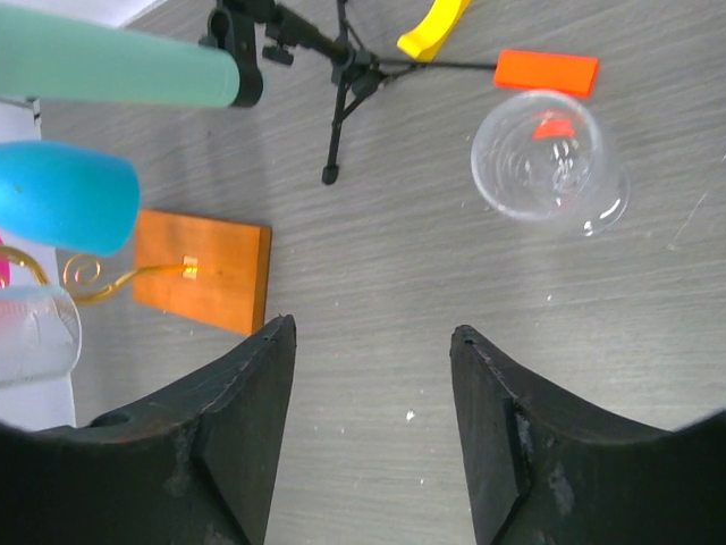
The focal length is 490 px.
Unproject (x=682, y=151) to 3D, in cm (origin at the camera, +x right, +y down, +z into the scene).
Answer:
(22.9, -8.7, 34.0)

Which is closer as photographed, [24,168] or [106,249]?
[24,168]

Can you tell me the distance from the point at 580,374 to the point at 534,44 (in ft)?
0.875

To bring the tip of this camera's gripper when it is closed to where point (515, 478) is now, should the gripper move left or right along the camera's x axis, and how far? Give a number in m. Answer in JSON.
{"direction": "right", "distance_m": 0.022}

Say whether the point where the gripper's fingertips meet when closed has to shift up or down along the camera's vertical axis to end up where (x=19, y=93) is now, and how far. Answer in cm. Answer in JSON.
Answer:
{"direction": "up", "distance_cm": 8.8}

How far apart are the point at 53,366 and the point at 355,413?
27.0 cm

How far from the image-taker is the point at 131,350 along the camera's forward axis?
687 mm

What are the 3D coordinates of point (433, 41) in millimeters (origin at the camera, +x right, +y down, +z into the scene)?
(61, -199, 419)

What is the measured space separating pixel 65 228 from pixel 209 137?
0.261 meters

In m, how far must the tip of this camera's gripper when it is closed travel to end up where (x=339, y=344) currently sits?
0.359

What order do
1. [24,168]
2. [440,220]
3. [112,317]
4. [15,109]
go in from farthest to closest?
[15,109] → [112,317] → [440,220] → [24,168]

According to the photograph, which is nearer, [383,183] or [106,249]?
[106,249]

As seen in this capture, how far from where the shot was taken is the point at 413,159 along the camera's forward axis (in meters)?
0.451

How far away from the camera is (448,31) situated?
420 millimetres

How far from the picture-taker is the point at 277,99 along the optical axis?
0.531m

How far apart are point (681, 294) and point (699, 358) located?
0.047 meters

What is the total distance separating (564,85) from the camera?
0.368 meters

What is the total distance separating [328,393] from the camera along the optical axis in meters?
0.514

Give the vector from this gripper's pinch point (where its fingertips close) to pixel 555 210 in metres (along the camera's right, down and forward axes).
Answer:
(0.085, -0.045, 0.070)

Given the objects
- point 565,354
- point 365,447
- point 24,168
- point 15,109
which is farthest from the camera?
point 15,109

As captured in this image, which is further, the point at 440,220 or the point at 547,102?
the point at 440,220

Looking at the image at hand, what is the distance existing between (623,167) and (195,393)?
36.8 cm

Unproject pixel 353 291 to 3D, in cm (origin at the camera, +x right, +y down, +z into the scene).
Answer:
(-0.9, 1.9, 49.1)

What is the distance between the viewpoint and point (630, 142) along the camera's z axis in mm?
357

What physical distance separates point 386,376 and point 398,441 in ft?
0.208

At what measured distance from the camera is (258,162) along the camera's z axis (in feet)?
1.802

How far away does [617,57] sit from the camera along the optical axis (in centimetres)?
35.9
